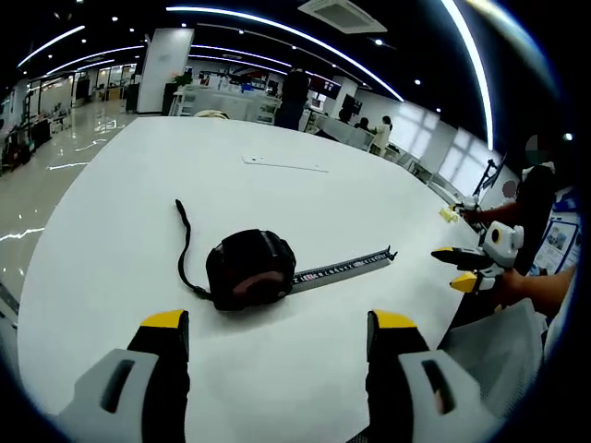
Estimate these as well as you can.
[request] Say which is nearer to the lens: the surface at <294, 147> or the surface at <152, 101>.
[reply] the surface at <294, 147>
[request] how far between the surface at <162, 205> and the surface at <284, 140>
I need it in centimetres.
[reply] about 66.6cm
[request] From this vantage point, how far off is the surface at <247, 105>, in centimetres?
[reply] about 109.2cm
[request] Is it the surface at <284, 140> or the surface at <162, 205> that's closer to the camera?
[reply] the surface at <162, 205>
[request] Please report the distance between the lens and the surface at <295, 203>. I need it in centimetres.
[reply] about 40.0cm
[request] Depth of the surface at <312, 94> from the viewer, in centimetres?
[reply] about 322.2cm
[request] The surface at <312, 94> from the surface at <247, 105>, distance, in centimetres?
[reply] about 289.9cm
